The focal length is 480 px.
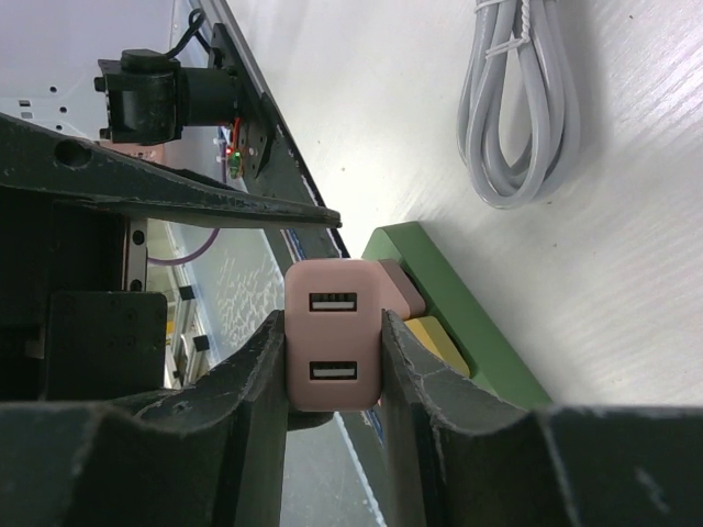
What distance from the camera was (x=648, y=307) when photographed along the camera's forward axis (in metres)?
0.198

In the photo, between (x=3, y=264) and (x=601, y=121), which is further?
(x=601, y=121)

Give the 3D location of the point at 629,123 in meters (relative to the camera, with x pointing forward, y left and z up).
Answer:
(0.194, -0.112, 0.057)

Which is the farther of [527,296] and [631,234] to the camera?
[527,296]

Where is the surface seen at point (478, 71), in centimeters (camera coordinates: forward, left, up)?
(21.2, -5.6, 8.5)

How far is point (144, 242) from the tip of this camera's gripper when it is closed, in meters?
0.091

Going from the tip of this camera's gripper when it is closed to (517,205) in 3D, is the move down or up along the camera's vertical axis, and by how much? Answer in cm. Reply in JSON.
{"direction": "up", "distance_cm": 4.2}

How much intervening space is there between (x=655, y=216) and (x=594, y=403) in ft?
0.300

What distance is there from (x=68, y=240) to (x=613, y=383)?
0.232 m

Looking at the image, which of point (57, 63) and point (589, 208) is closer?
point (589, 208)

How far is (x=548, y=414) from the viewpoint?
0.112 ft

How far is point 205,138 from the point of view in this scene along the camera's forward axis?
0.680 meters

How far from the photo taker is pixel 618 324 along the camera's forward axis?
210mm

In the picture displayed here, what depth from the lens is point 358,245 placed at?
1.250 feet

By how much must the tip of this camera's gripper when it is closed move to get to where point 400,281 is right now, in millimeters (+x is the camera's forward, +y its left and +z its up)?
(124, -33, 7)

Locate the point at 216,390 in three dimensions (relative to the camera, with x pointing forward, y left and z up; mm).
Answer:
(83, 24, -22)

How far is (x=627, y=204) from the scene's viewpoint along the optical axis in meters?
0.199

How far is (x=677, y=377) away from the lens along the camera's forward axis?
0.192 meters

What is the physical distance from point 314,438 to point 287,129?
32.4 centimetres

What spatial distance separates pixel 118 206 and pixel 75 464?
121 mm

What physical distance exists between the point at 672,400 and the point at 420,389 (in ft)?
0.544

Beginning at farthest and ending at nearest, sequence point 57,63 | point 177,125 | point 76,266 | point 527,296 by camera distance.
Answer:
point 57,63 > point 177,125 > point 527,296 > point 76,266

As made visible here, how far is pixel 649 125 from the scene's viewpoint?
0.188 metres

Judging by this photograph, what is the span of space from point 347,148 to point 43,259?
261 mm

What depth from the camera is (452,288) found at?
0.281 metres

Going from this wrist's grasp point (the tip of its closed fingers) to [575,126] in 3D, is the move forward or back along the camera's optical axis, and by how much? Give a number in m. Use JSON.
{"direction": "forward", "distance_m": 0.050}

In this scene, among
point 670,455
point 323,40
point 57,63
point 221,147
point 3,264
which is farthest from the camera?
point 57,63
